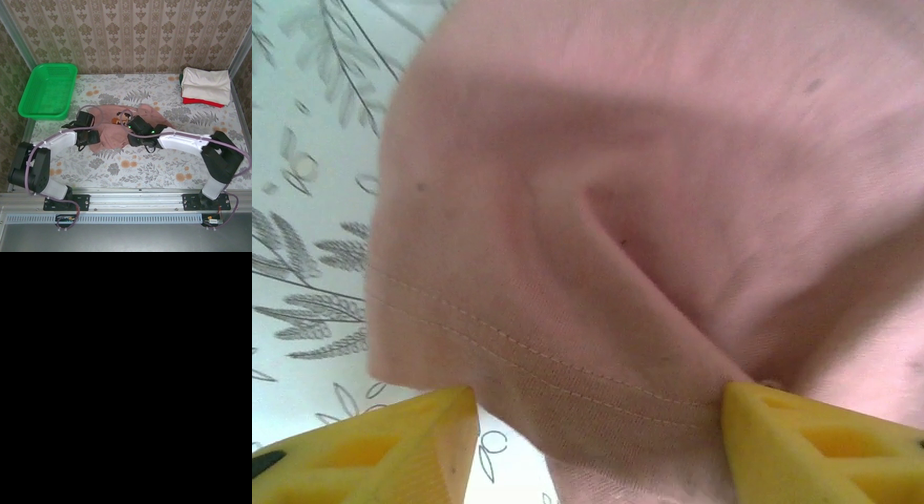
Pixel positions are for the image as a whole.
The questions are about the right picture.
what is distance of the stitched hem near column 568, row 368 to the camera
Approximately 96 mm

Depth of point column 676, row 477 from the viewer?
Approximately 97 mm

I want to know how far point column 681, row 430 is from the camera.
Approximately 96 mm

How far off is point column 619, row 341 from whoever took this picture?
Approximately 99 mm

